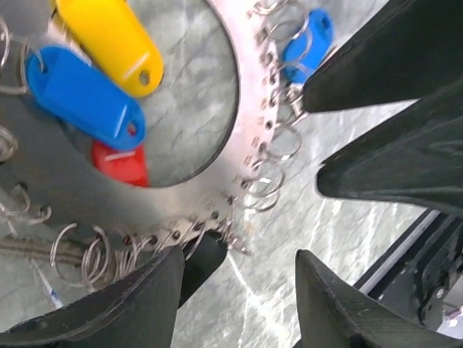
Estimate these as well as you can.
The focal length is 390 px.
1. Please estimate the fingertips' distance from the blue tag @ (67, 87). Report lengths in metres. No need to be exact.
0.08
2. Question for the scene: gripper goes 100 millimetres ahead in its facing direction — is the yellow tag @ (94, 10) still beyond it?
No
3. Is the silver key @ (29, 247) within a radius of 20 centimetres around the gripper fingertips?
Yes
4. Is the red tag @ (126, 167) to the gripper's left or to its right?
left
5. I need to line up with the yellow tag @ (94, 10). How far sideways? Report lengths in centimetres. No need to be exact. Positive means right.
-5
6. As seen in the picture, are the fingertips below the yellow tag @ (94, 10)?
Yes
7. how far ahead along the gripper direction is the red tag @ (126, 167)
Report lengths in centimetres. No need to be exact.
3
